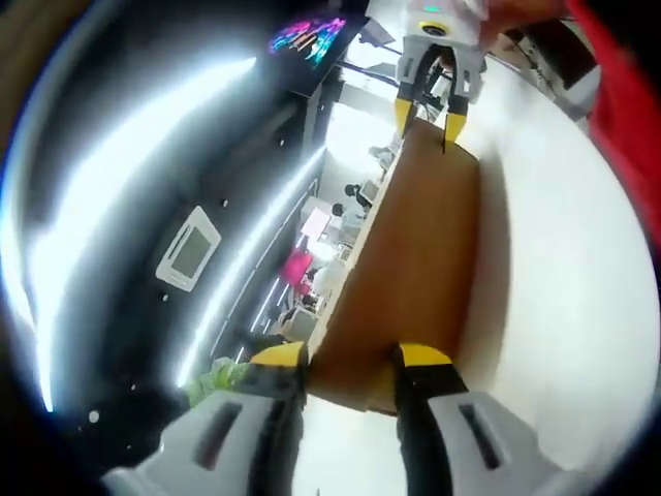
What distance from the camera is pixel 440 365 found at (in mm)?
84

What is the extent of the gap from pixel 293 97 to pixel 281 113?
0.426 m

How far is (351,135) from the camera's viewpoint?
4787 mm

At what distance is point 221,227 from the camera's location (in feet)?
9.669

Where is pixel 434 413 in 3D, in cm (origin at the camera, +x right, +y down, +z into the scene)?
(2.9, 5.2, 5.2)

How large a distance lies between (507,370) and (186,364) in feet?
14.585

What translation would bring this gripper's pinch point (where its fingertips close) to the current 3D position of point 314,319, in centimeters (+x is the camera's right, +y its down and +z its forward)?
(-37.9, 77.0, 242.6)

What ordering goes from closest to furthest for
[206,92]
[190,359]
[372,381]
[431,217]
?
[372,381] → [431,217] → [206,92] → [190,359]

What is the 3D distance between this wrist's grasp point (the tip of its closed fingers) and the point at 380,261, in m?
0.052

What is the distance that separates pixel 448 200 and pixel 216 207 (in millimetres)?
3154

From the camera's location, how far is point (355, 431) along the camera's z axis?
22.3cm

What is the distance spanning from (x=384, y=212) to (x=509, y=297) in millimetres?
116

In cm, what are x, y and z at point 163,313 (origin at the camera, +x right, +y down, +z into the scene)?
(-243.3, 81.9, 207.2)

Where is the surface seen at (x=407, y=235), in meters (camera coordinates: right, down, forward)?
(0.043, -0.012, 0.150)

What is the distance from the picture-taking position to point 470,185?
0.204 meters

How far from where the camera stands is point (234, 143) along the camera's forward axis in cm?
238.6

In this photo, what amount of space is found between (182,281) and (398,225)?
9.688 ft

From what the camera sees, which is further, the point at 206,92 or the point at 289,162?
the point at 289,162

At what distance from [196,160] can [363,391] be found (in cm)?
270.2

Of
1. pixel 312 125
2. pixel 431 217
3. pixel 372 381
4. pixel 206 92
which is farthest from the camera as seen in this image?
pixel 312 125

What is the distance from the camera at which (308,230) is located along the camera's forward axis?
151.65 inches

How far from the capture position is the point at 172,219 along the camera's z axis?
1.879 metres

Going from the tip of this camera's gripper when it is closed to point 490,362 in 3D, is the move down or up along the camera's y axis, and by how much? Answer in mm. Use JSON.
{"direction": "down", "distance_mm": 27}

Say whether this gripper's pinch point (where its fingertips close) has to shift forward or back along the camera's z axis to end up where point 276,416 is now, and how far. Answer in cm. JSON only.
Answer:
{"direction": "back", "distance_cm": 7.2}

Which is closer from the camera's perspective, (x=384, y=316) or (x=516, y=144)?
(x=384, y=316)

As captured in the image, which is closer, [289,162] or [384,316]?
[384,316]

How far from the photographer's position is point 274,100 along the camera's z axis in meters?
2.650
